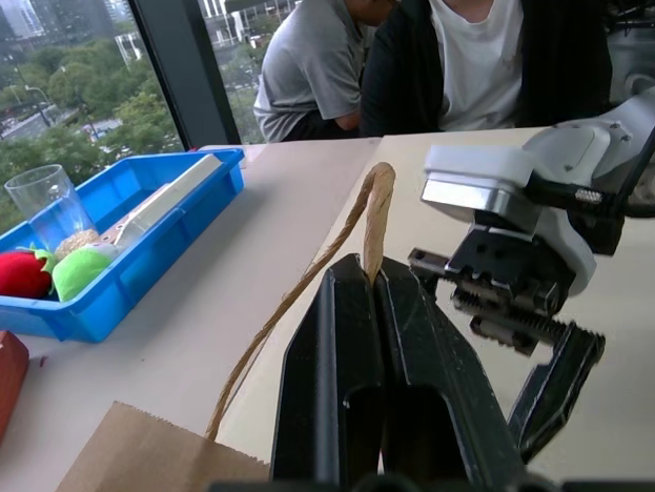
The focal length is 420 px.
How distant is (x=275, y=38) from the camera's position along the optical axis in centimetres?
109.1

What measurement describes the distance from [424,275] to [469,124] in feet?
2.392

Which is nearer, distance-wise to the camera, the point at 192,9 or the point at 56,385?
the point at 56,385

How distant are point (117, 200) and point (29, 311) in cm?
32.3

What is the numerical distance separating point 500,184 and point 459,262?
47mm

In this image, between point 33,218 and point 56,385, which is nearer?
point 56,385

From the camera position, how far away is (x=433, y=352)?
64 mm

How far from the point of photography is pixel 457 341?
0.222ft

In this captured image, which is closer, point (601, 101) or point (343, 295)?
point (343, 295)

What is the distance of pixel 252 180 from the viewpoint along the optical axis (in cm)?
67.9

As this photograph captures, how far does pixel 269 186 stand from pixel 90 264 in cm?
28.7

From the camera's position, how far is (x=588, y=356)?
17.3cm

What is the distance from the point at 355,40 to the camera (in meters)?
1.107

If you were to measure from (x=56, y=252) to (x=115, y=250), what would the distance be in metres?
0.101

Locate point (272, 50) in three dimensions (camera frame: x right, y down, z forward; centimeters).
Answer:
(-14.4, -51.2, 110.1)

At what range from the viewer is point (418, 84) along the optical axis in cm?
84.7

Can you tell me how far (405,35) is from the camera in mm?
836

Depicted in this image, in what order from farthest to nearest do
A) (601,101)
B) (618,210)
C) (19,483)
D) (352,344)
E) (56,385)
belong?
(601,101) → (56,385) → (19,483) → (618,210) → (352,344)

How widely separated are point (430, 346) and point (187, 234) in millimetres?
502

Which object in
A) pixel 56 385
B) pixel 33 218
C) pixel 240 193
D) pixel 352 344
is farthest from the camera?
pixel 240 193

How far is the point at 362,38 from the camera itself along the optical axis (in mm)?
1129

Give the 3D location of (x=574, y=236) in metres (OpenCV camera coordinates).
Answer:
(0.116, -0.005, 0.196)

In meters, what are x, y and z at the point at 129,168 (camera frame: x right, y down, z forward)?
(-0.327, -0.128, 0.694)
